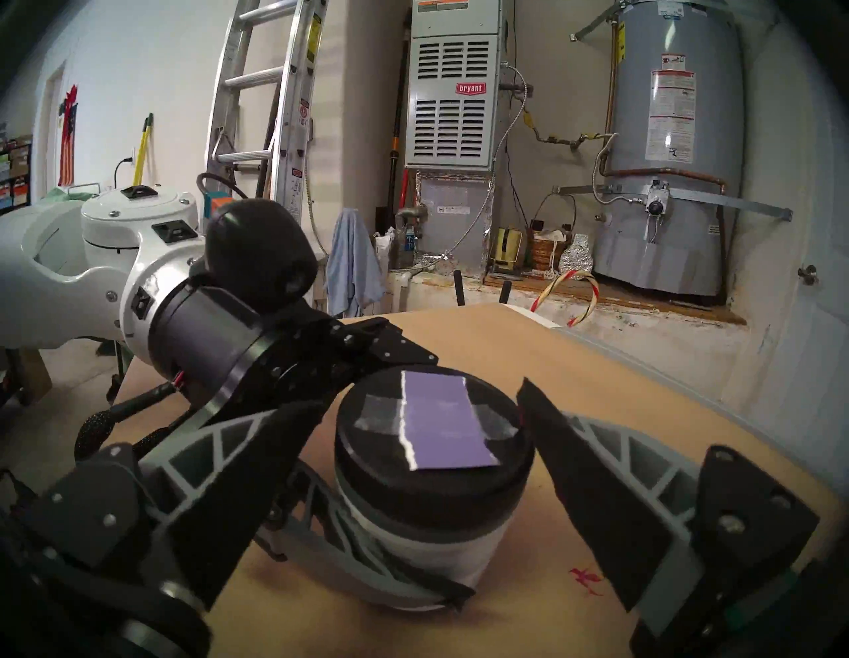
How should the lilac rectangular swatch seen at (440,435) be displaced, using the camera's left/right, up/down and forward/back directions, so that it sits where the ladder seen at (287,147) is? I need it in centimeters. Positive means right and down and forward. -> -46.5, -64.1, 94.3
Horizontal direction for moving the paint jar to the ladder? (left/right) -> left
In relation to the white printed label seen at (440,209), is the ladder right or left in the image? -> left
